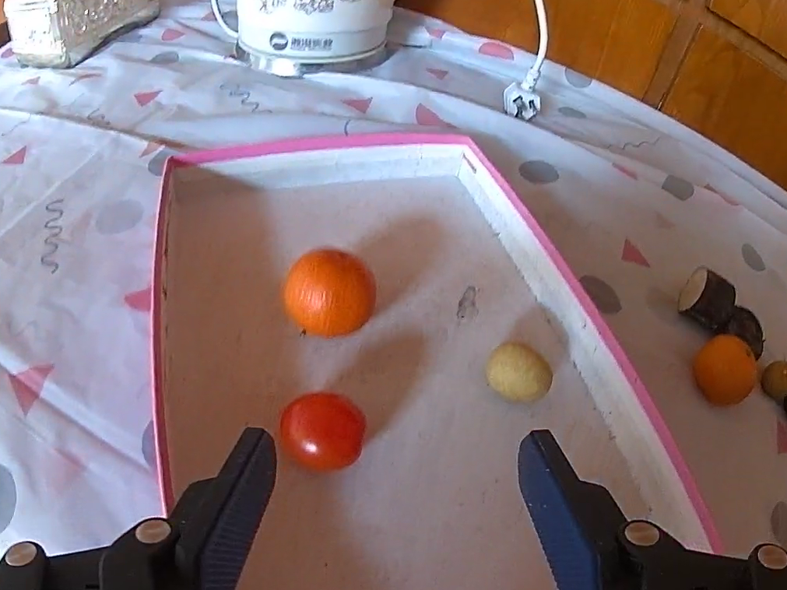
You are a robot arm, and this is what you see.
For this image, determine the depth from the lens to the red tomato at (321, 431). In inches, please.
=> Somewhere near 6.2 in.
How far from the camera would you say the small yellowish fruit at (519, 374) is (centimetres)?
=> Approximately 18.9 cm.
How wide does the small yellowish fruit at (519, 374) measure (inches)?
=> Around 1.1 in across.
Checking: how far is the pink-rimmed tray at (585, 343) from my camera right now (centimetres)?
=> I'd say 21.1 cm.
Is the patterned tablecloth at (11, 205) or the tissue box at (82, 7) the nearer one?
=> The patterned tablecloth is nearer.
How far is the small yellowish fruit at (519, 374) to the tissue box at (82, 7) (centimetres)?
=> 52.9 cm or so.
